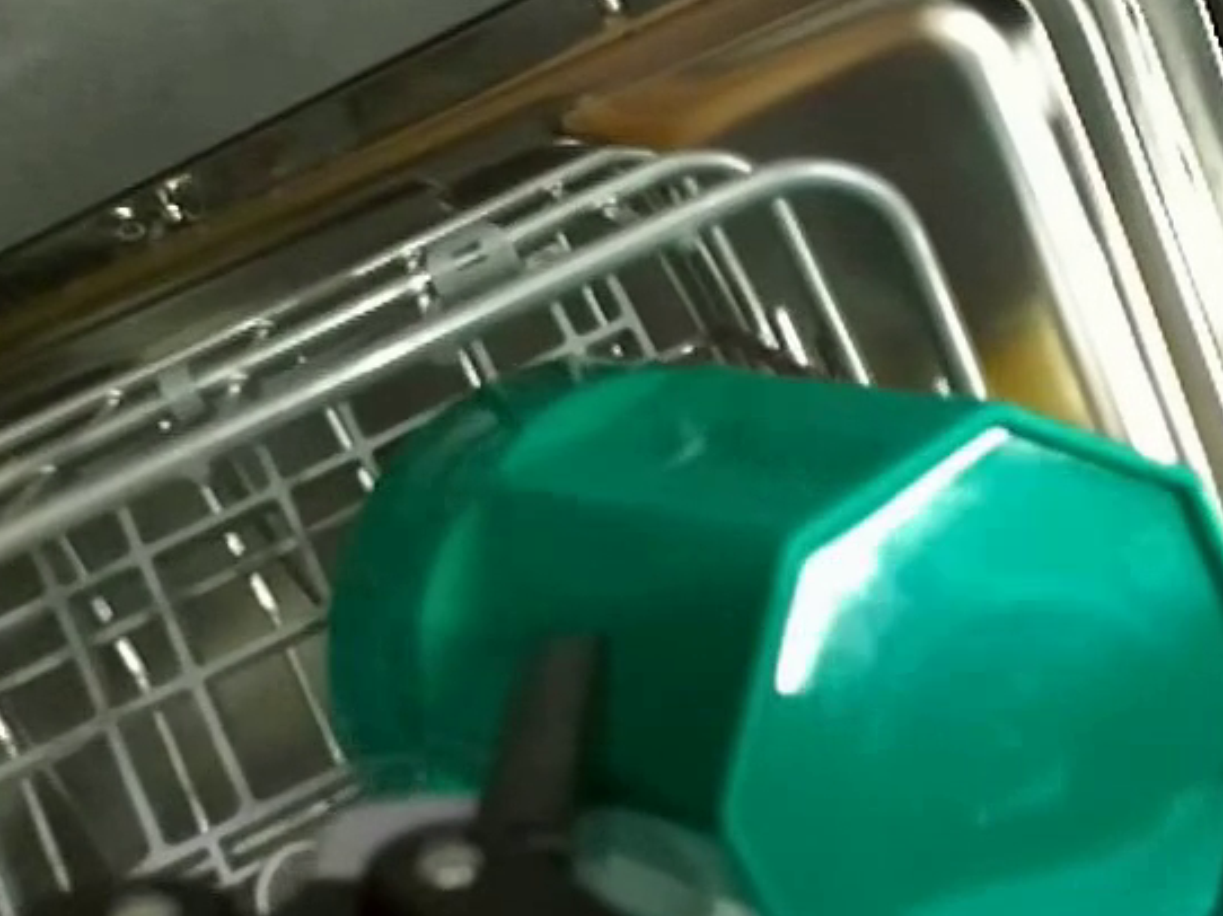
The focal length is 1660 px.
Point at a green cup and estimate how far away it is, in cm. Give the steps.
Location: (944, 675)
Edges: (725, 860), (973, 405)
Apparent size = √((973 − 725)² + (860 − 405)²) = 518 px
True size ≈ 4.9 cm
Depth = focal length × true size / apparent size = 1660 × 4.9 / 518 = 15.7 cm
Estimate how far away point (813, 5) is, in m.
0.41
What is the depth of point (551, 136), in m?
0.45
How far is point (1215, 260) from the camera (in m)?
0.41
